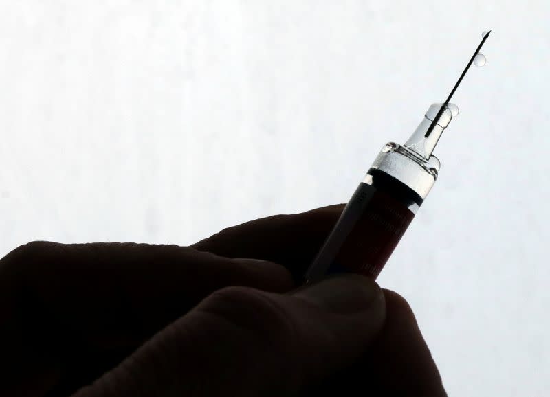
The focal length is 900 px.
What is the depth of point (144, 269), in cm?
16.3
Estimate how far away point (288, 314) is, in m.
0.133
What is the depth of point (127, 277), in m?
0.163
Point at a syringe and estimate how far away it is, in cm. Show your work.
Pixel: (386, 198)
Edges: (307, 282), (489, 31)
Span in pixels = √((489 - 307)² + (282 - 31)²) = 310 px
Physical span ≈ 5.3 cm
Depth = focal length × physical span / span in pixels = 900 × 5.3 / 310 = 15.4 cm
